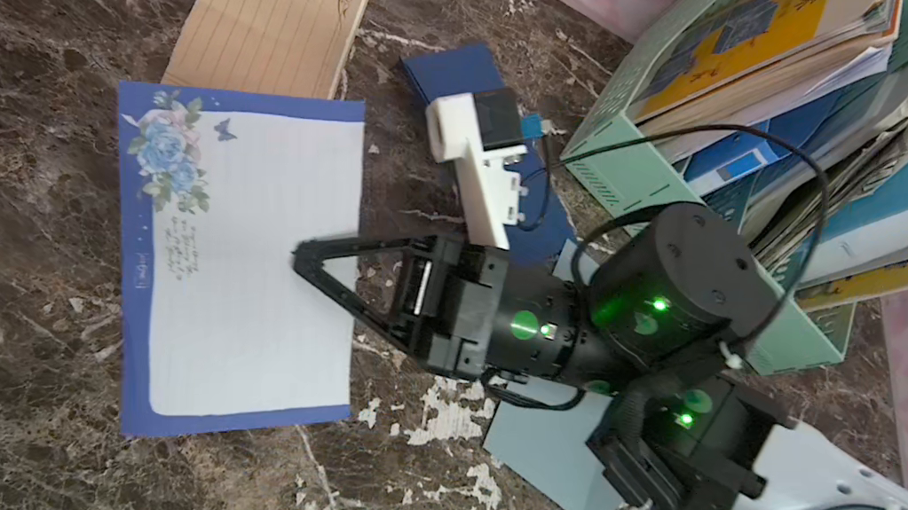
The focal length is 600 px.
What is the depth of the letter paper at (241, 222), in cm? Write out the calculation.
True span ≈ 17.1 cm
Opposite edges: (241, 92), (241, 428)
Span in the image = 428 − 92 = 336 px
Distance from the camera = focal length × true span ÷ span in the image = 600 × 17.1 ÷ 336 = 30.5 cm
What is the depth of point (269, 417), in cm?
33.3
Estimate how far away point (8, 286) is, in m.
0.382
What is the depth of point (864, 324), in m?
0.787
